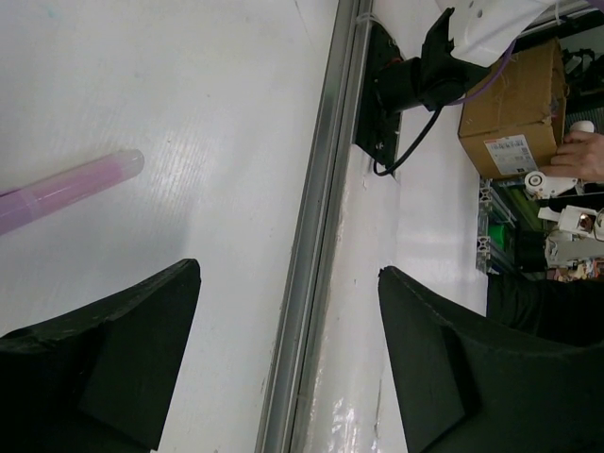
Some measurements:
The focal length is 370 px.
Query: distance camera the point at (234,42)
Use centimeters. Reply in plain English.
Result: The point at (234,42) sits 34.6 cm from the camera.
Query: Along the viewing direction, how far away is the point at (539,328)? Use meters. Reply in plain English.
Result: The depth of the point at (539,328) is 0.944 m.
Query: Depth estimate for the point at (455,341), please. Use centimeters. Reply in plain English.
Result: Along the camera's viewing axis, the point at (455,341) is 7.6 cm out.
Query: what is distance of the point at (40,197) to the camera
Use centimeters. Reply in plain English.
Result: The distance between the lens and the point at (40,197) is 21.5 cm.
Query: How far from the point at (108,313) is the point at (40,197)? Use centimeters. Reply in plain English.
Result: A straight line from the point at (40,197) to the point at (108,313) would be 16.9 cm long.
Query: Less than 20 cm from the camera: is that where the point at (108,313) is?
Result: yes
